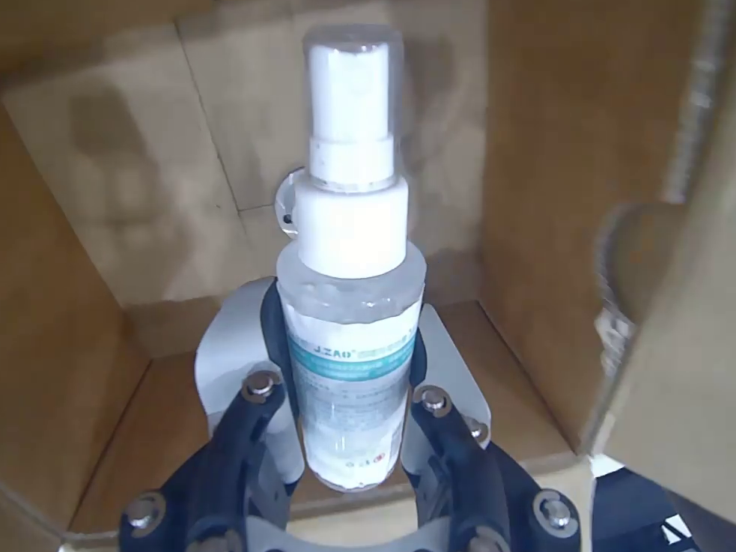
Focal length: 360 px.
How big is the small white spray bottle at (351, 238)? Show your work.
Actual size ≈ 15.2 cm
Edges: (351, 25), (351, 490)
Size in the image = 490 − 25 = 465 px
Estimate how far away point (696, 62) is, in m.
0.09
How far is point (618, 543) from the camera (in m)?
1.14
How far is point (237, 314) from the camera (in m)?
0.11
